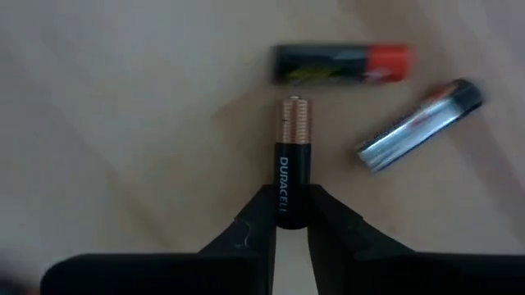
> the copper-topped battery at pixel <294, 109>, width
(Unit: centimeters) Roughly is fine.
1 cm
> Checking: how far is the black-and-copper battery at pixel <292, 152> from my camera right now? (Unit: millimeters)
93 mm
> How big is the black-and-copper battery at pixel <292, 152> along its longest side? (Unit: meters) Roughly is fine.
0.05 m
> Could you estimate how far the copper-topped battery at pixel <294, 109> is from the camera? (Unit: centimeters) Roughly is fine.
9 cm
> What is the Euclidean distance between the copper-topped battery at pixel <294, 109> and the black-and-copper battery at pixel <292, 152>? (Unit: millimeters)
15 mm
